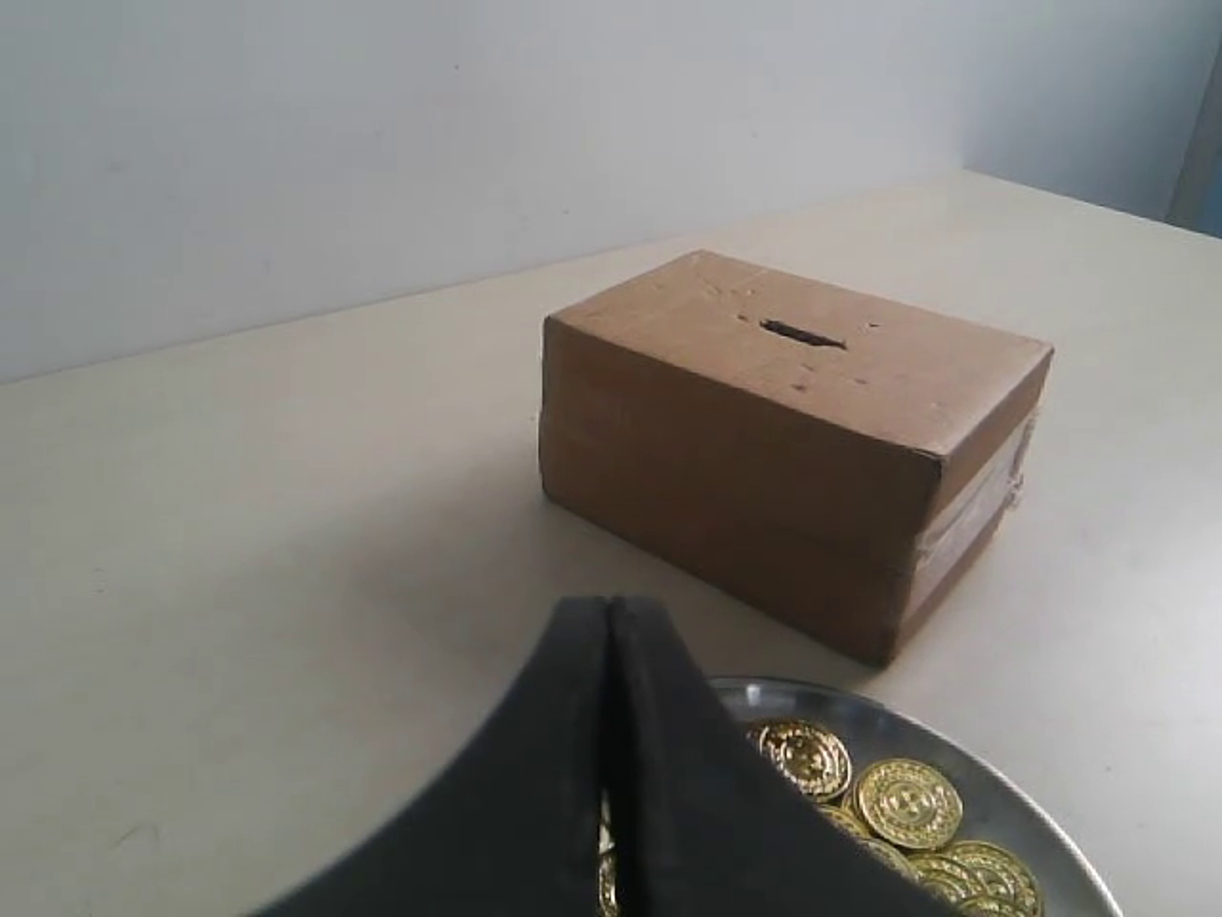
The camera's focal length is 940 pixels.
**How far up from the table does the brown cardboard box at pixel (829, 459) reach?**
It stands 106 millimetres high.

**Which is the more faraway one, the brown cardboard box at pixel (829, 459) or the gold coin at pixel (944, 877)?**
The farther one is the brown cardboard box.

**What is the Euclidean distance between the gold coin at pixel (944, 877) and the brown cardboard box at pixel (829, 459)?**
Close to 147 millimetres.

